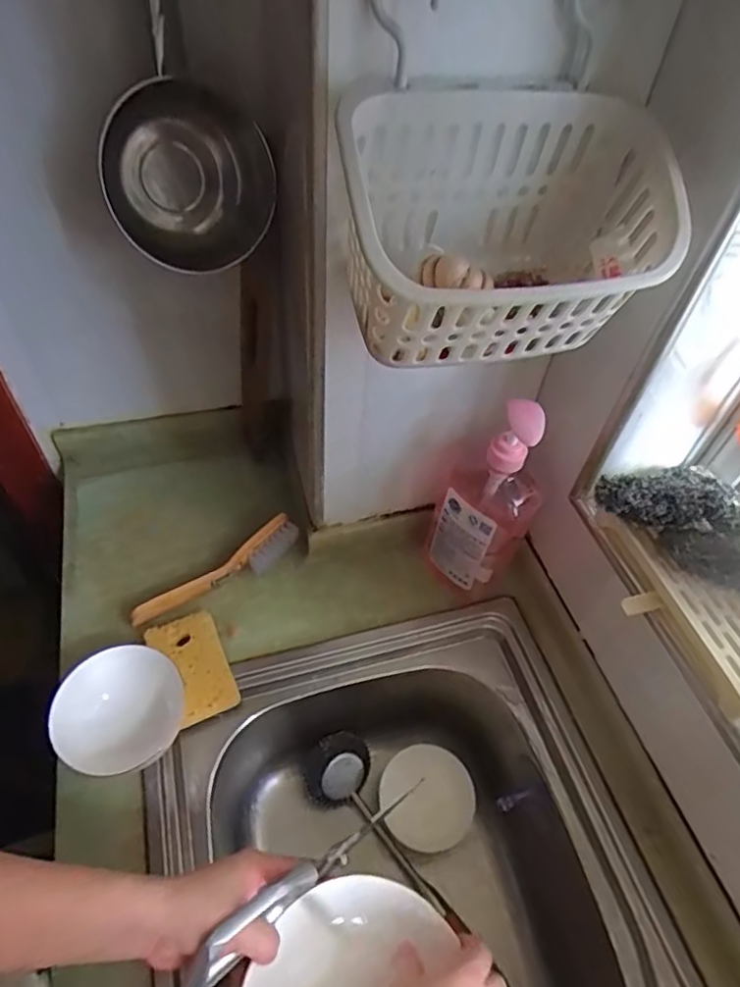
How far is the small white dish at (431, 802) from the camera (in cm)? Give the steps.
Opposite edges: (428, 743), (428, 854)
Actual span ≈ 13.2 cm
Apparent span = 854 - 743 = 111 px
Focal length ≈ 590 px
Depth = focal length · actual span / apparent span = 590 · 13.2 / 111 = 70.2 cm
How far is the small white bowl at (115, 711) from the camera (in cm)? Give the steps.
Opposite edges: (49, 711), (184, 710)
Actual span ≈ 12.9 cm
Apparent span = √((184 - 49)² + (711 - 710)²) = 135 px
Depth = focal length · actual span / apparent span = 590 · 12.9 / 135 = 56.4 cm
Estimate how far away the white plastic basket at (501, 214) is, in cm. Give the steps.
Opposite edges: (349, 223), (690, 223)
Actual span ≈ 22.7 cm
Apparent span = 690 - 349 = 341 px
Depth = focal length · actual span / apparent span = 590 · 22.7 / 341 = 39.3 cm
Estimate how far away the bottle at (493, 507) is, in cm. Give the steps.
Opposite edges: (544, 412), (440, 575)
Actual span ≈ 19.5 cm
Apparent span = √((544 - 440)² + (575 - 412)²) = 193 px
Depth = focal length · actual span / apparent span = 590 · 19.5 / 193 = 59.6 cm
